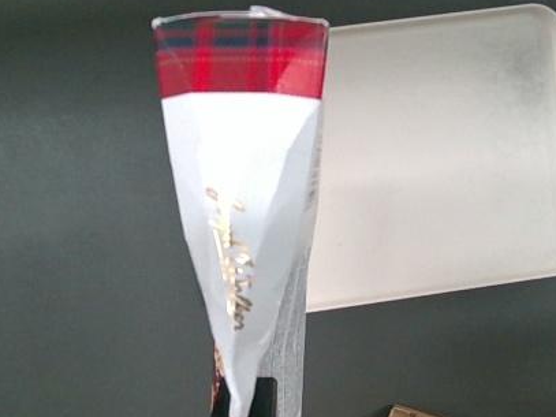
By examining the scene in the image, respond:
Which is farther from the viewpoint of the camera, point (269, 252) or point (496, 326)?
point (496, 326)

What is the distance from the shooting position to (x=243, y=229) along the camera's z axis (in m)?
0.125

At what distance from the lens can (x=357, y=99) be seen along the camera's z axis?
0.517 metres

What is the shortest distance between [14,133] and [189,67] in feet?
1.462

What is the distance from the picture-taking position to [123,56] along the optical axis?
509 millimetres

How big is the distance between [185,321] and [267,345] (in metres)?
0.405

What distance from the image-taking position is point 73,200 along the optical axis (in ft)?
1.678

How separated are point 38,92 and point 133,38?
0.337 feet

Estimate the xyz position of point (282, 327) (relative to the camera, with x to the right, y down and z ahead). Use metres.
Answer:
(0.001, 0.032, 0.139)

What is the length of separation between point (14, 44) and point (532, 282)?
21.83 inches

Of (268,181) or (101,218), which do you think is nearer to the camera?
(268,181)

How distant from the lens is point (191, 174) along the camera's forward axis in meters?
0.127

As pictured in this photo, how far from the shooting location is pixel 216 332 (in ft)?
0.417

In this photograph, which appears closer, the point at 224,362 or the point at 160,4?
the point at 224,362

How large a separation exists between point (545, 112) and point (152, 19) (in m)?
0.392

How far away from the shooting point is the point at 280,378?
0.535 feet

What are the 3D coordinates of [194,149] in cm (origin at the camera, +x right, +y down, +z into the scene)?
(-2.0, -1.4, 12.6)

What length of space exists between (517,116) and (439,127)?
7.9 centimetres

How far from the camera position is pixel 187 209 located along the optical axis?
128mm

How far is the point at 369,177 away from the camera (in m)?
0.519

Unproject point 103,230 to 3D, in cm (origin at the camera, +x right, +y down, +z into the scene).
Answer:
(-16.9, 2.2, 51.3)
